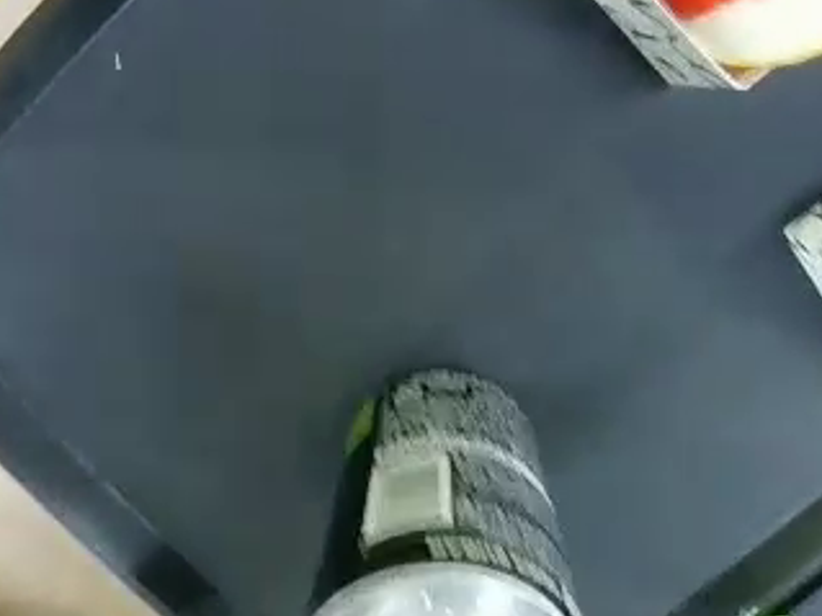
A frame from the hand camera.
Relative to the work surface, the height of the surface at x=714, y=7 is 7.4 cm.
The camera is 24.2 cm above the work surface.
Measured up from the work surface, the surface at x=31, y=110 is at 0.0 cm.
